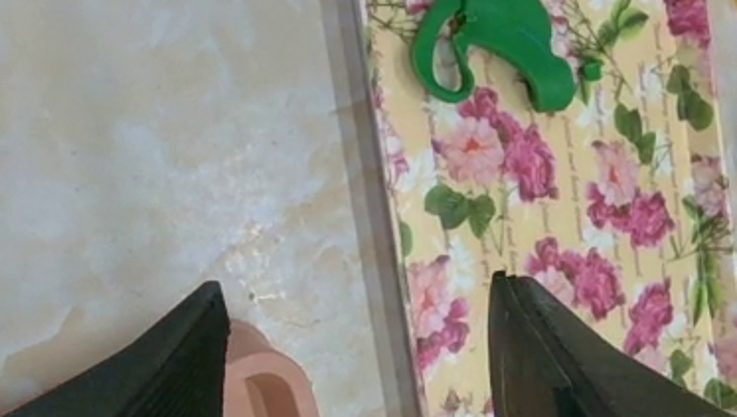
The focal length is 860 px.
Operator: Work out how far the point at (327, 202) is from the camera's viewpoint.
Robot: Looks like 34.2 centimeters.
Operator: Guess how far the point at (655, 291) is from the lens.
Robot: I'd say 44.1 centimeters.
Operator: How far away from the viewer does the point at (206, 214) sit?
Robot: 31.5 centimeters from the camera.
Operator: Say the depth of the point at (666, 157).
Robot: Depth: 44.5 centimeters.
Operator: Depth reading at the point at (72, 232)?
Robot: 28.9 centimeters or so.
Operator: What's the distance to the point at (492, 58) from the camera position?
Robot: Its depth is about 38.2 centimeters.
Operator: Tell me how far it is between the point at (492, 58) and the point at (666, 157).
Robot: 12.5 centimeters or so.
